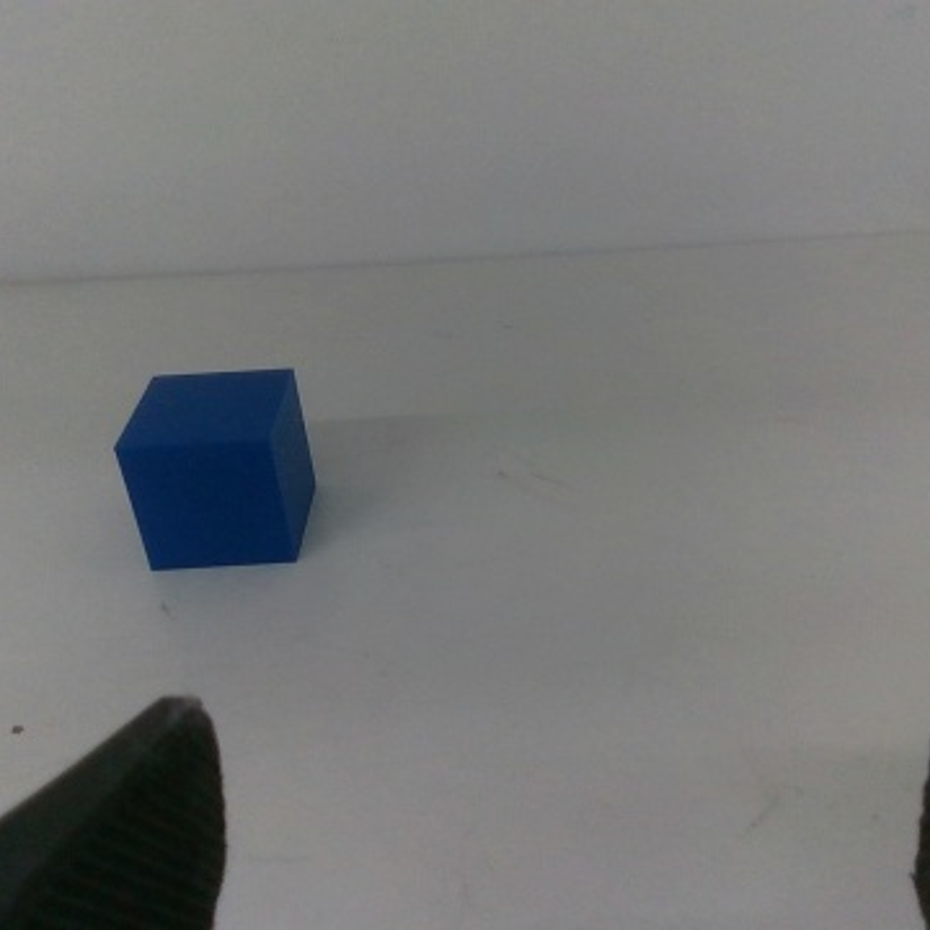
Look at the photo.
Prompt: lateral offset of the blue cube at pixel x=213, y=443 from the end effector's fingertips. Answer in millimeters. A rough figure will do.
Response: That's 106mm left.

Prompt: How far ahead of the fingertips, along the approach axis, is the blue cube at pixel x=213, y=443? Answer in millimeters. A rough figure will do.
Response: About 260mm, forward only.

